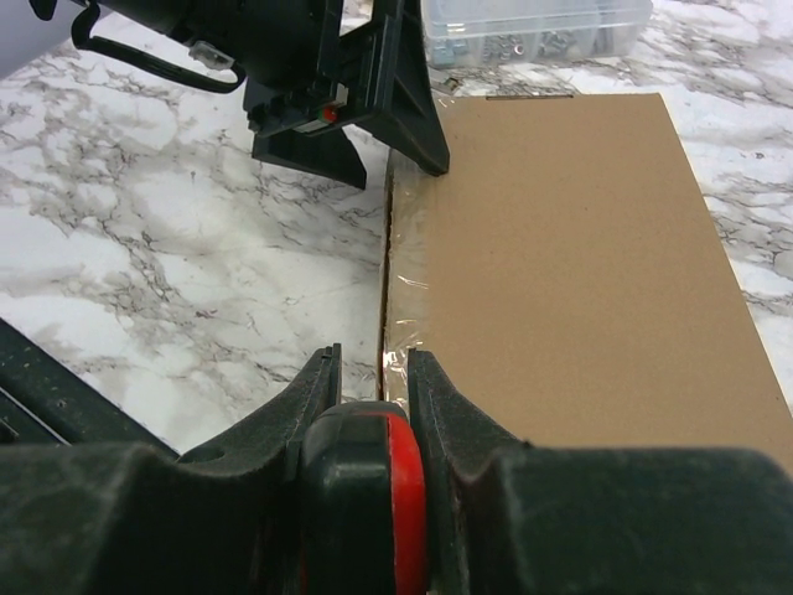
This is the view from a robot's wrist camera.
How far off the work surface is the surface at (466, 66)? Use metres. Its height is 0.000 m.
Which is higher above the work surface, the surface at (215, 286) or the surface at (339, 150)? The surface at (339, 150) is higher.
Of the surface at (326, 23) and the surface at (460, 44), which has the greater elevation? The surface at (326, 23) is higher.
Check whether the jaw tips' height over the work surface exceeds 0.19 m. No
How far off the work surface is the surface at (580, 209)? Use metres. It's 0.064 m up.
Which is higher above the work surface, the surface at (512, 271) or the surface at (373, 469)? It's the surface at (373, 469).
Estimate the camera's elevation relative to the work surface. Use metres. It's 0.277 m up.
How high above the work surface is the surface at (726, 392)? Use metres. Its height is 0.065 m.
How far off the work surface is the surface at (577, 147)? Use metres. Its height is 0.063 m.
